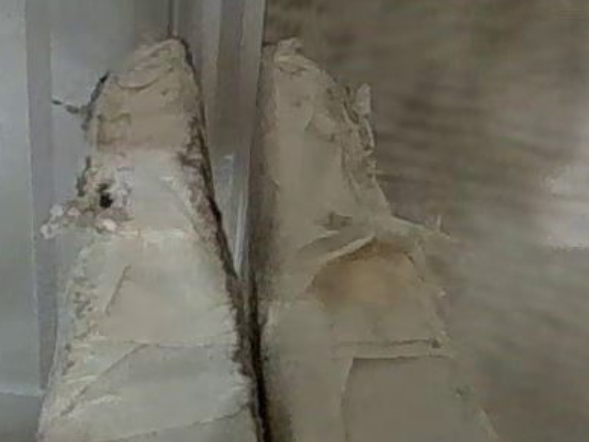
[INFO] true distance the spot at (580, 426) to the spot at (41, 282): 3.5 inches
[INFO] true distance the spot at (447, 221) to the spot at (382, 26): 1.3 inches
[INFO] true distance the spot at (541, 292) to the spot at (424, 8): 1.9 inches
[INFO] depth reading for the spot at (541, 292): 6.0 inches
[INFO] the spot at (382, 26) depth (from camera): 5.0 inches
